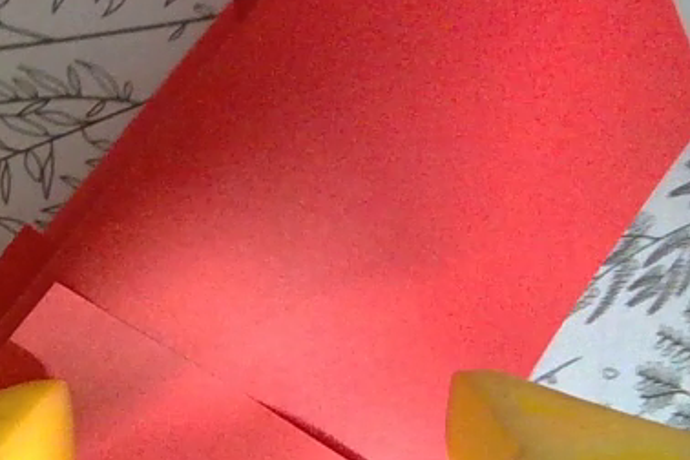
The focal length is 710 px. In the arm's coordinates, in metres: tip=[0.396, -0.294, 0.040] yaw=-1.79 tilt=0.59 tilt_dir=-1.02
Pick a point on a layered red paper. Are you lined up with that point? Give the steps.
Layered red paper: pixel (364, 203)
Spot straight below the gripper: (221, 378)
Offset right in the picture ≈ 0.023 m
Offset up in the picture ≈ 0.025 m
Picture right, in the arm's axes = (cos(yaw), sin(yaw)) = (cos(-1.79), sin(-1.79)) = (-0.217, -0.976)
Picture up, in the arm's axes = (-sin(yaw), cos(yaw)) = (0.976, -0.217)
Move = offset right × picture right + offset up × picture up = 0.023 × (-0.217, -0.976) + 0.025 × (0.976, -0.217) = (0.019, -0.028) m
New position = tip + move = (0.396, -0.294) + (0.019, -0.028) = (0.415, -0.322) m
Distance to move = √(0.019² + (-0.028)²) = 0.034 m
Lined up (within 0.02 m)? 0.034 ≥ 0.02, so no
